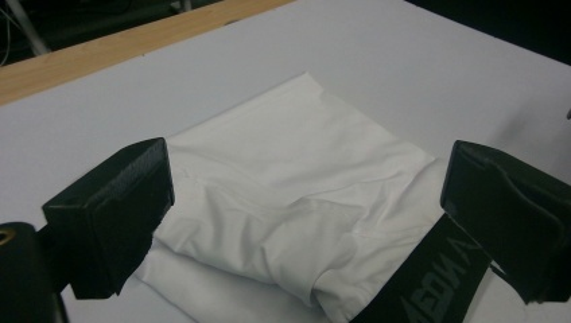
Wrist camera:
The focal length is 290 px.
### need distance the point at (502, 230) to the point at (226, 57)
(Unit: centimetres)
32.1 cm or so.

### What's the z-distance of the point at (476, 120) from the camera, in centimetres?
Close to 30.0 cm.

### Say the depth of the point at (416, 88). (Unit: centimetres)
Somewhere near 32.7 cm.

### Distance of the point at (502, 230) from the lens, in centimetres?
I'd say 6.8 cm.

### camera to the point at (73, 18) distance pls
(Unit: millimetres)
The camera is 1635 mm from the point at (73, 18).

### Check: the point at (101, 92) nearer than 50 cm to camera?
Yes.

